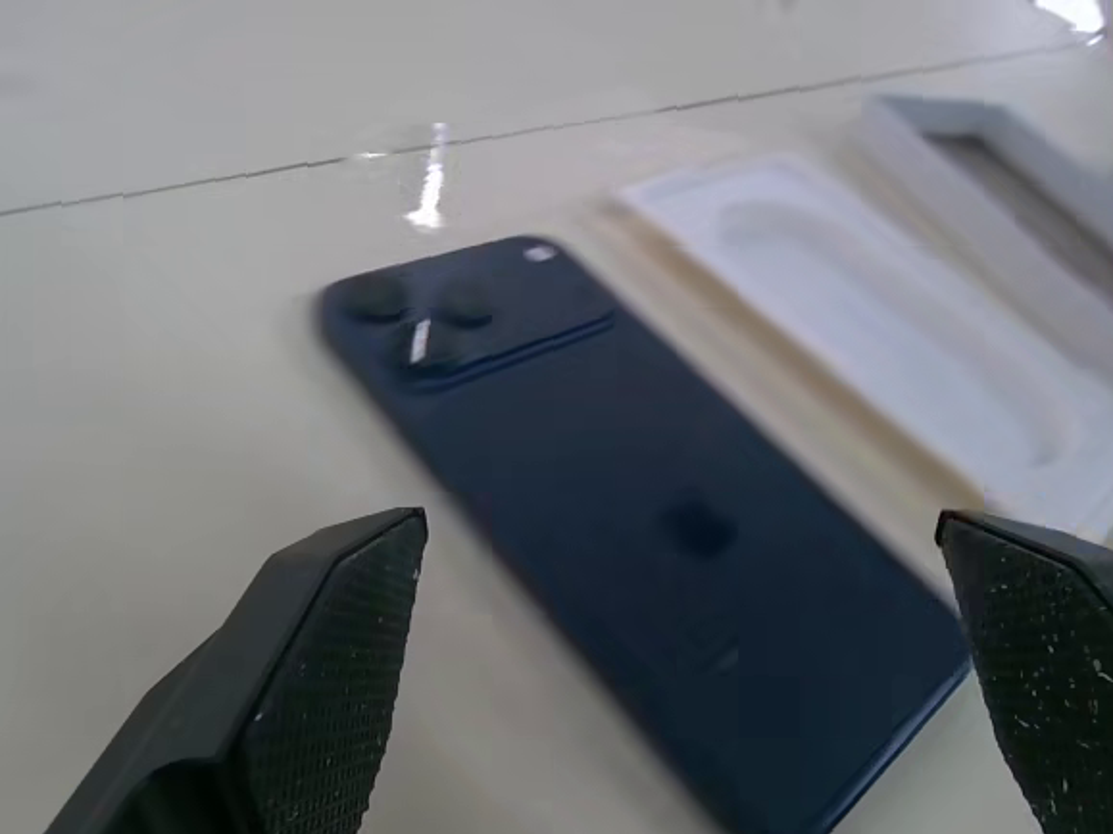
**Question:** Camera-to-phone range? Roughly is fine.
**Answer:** Approximately 15 centimetres.

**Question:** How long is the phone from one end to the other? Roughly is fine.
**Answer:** It's about 16 centimetres long.

